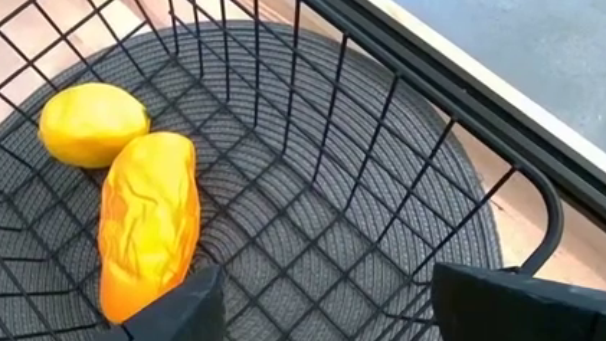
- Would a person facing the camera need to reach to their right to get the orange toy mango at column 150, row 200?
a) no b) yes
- b
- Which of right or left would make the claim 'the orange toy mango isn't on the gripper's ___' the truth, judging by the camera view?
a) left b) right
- b
